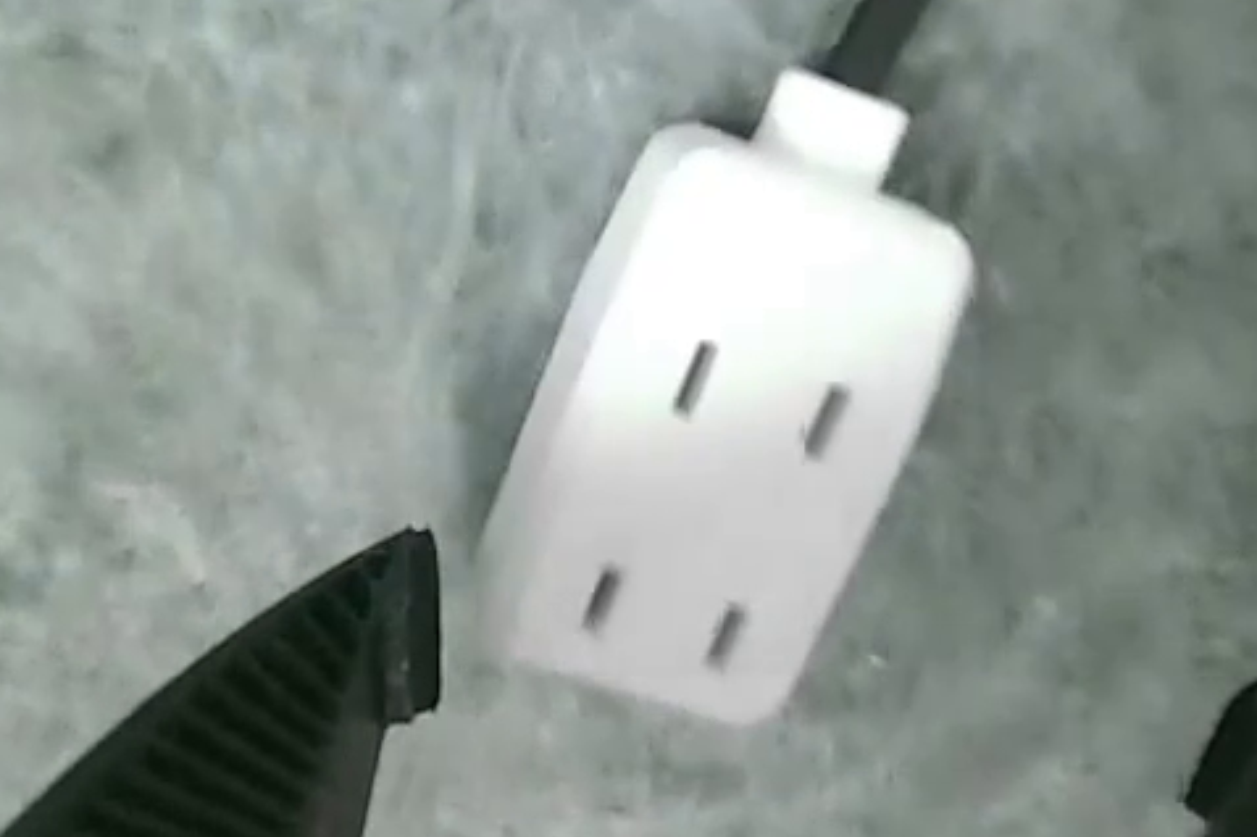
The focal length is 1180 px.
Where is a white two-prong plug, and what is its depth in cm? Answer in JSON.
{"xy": [740, 380], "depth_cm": 10.5}
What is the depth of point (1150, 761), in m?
0.14
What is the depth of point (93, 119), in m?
0.11
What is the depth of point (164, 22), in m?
0.11
